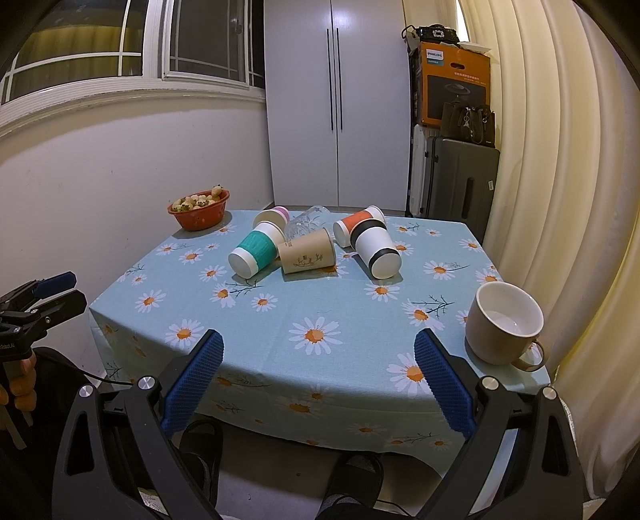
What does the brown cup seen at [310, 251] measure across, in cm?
5.6
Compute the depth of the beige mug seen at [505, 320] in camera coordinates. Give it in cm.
26.1
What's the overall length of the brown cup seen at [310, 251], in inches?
3.4
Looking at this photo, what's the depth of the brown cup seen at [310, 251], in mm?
397
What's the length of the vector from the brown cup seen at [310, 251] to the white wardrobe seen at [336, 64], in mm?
1588
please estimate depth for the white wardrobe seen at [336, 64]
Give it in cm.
123.8
